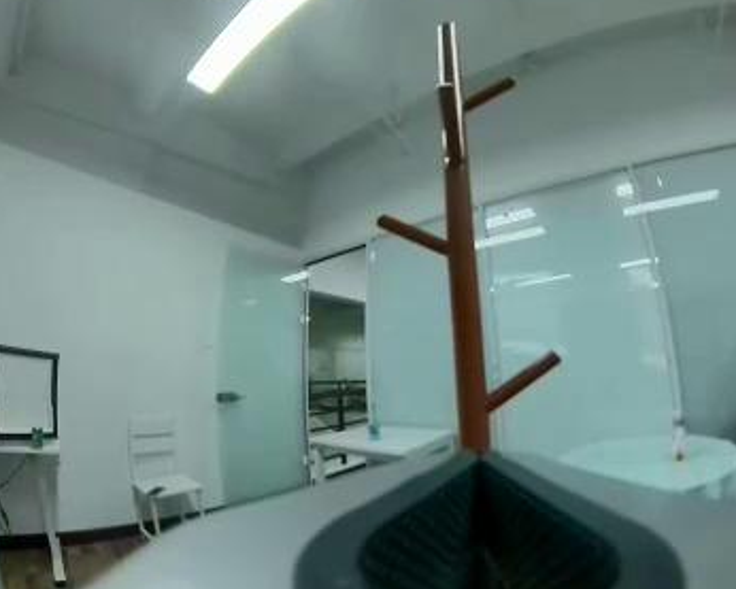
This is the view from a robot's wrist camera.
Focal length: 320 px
Question: Give me the range from the camera to the spot at 222,470. I need it in m.
Answer: 2.60

Question: is the spot at 622,58 further away than 0.9 meters from cam
Return a boolean.
Answer: true

Question: what depth is the spot at 515,109 at
I need it in m.
Answer: 2.16

Question: I'm wondering how far the spot at 588,186 is from the spot at 352,436. I need it in m.
Answer: 2.40

Question: Where along the depth axis is the spot at 724,475, counting from the camera, in m?
Answer: 0.55

